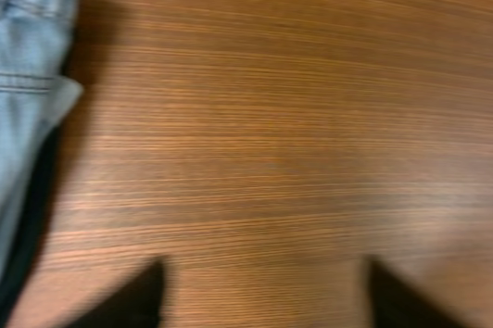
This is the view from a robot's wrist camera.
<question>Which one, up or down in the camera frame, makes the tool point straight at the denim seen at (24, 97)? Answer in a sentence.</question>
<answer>In the wrist camera frame, the gripper points at the denim seen at (24, 97) by going up.</answer>
